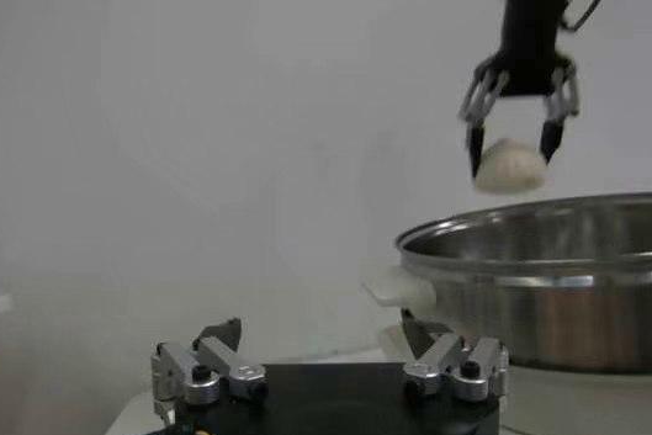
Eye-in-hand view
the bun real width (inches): 2.6
